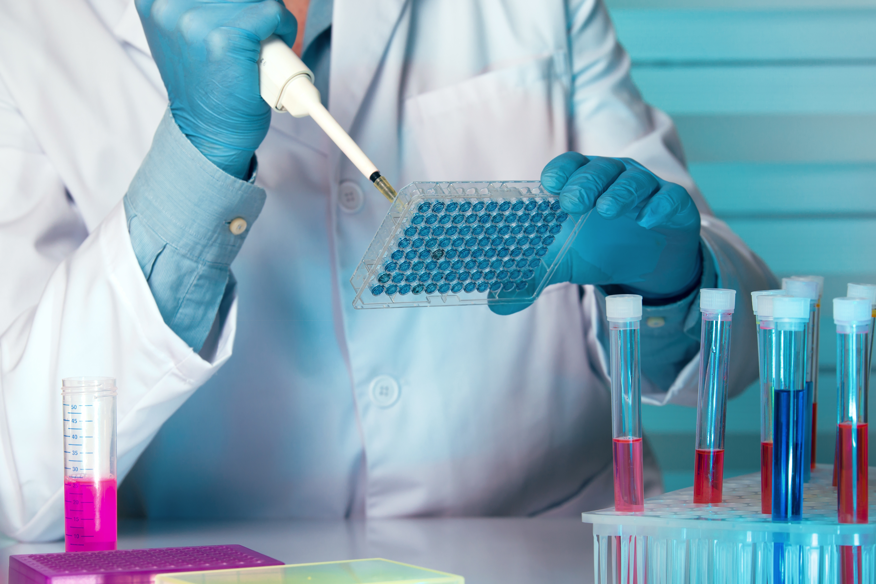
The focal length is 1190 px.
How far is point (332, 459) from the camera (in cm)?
92.7
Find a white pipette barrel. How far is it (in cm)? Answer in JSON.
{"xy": [306, 102], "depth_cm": 68.2}
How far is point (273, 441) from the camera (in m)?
0.93
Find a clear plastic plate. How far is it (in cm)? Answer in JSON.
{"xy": [465, 245], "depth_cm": 64.1}
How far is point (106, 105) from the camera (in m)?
0.91
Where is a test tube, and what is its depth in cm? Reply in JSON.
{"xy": [765, 390], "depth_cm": 61.1}
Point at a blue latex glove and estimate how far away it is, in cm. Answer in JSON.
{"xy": [622, 229], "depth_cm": 75.1}
